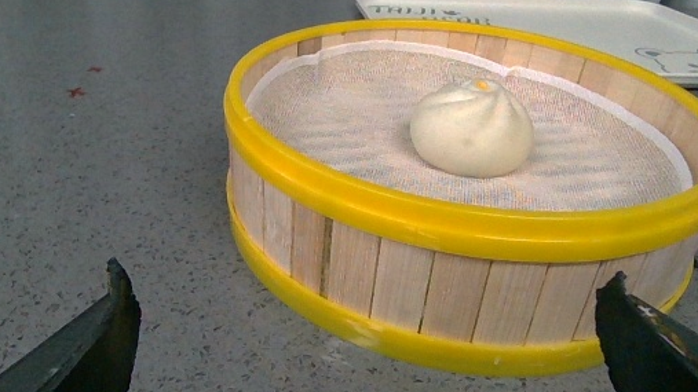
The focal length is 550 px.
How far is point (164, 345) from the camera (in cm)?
20.1
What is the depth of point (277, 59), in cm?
30.0
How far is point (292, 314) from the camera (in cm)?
21.8
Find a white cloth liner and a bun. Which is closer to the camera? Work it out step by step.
White cloth liner: at (342, 120), depth: about 30.5 cm
Bun: at (472, 127), depth: about 24.9 cm
Compare the depths: 24.9 < 30.5
Closer to the camera: bun
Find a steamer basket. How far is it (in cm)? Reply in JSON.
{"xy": [328, 251], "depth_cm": 19.2}
